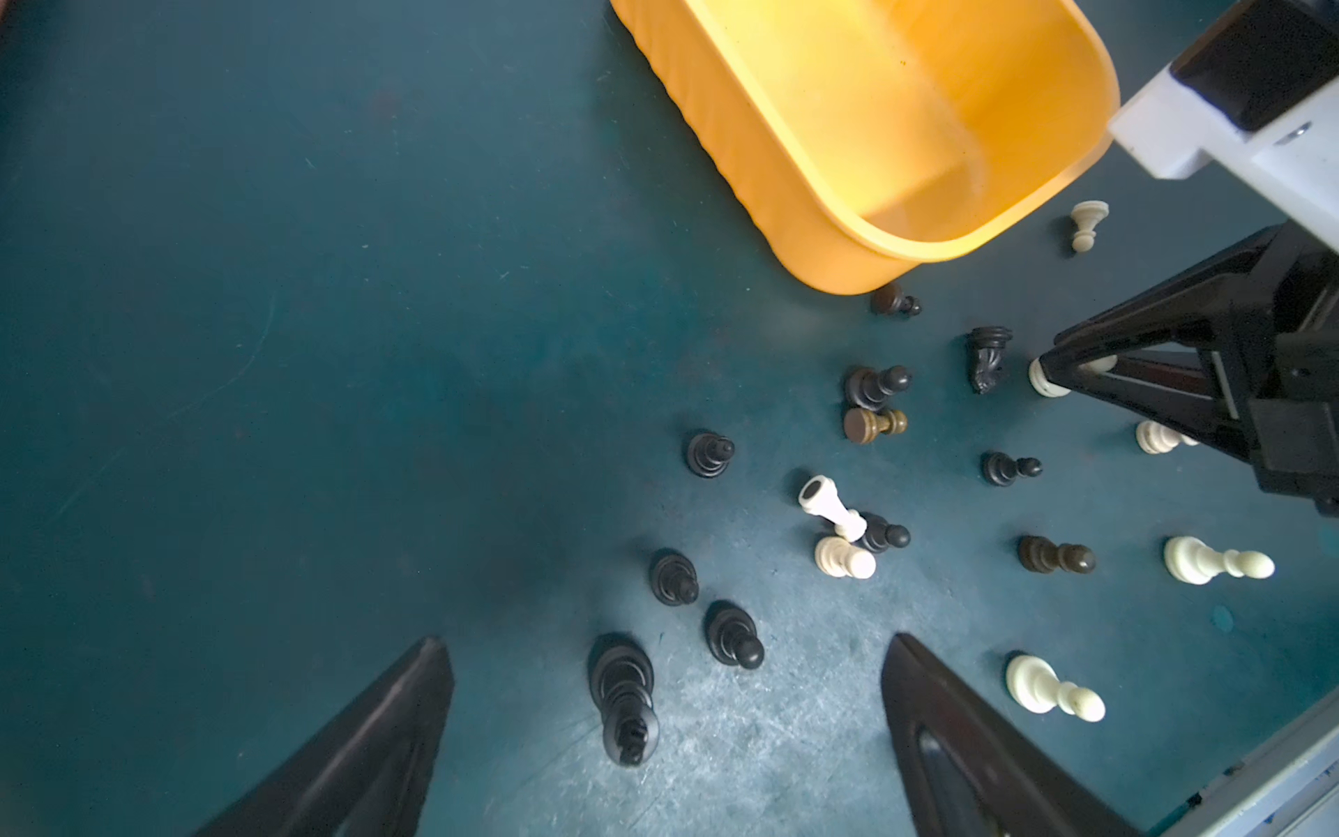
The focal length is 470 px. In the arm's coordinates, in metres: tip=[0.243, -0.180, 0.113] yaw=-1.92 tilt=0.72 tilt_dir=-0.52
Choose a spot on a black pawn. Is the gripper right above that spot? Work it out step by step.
Black pawn: at (671, 570)
Where the gripper would land: (627, 599)
Error right in the image: about 0.017 m
Error up in the image: about 0.011 m
Image right, in the arm's axes = (cos(yaw), sin(yaw)) = (cos(-1.92), sin(-1.92)) = (-0.342, -0.940)
Image up, in the arm's axes = (-sin(yaw), cos(yaw)) = (0.940, -0.342)
Move = error right * image right + error up * image up = 0.017 * (-0.342, -0.940) + 0.011 * (0.940, -0.342) = (0.005, -0.020) m
New position = tip + move = (0.243, -0.180) + (0.005, -0.020) = (0.248, -0.200) m
Distance to move = sqrt(0.005^2 + (-0.020)^2) = 0.021 m
Lined up (within 0.02 m)? 0.021 >= 0.02, so no
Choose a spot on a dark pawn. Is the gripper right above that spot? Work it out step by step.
Dark pawn: at (1043, 556)
Where the gripper would land: (627, 599)
Error right in the image: about 0.188 m
Error up in the image: about 0.014 m
Image right, in the arm's axes = (cos(yaw), sin(yaw)) = (cos(-1.92), sin(-1.92)) = (-0.342, -0.940)
Image up, in the arm's axes = (-sin(yaw), cos(yaw)) = (0.940, -0.342)
Move = error right * image right + error up * image up = 0.188 * (-0.342, -0.940) + 0.014 * (0.940, -0.342) = (-0.051, -0.182) m
New position = tip + move = (0.243, -0.180) + (-0.051, -0.182) = (0.192, -0.362) m
Distance to move = sqrt((-0.051)^2 + (-0.182)^2) = 0.189 m
Lined up (within 0.02 m)? 0.189 >= 0.02, so no
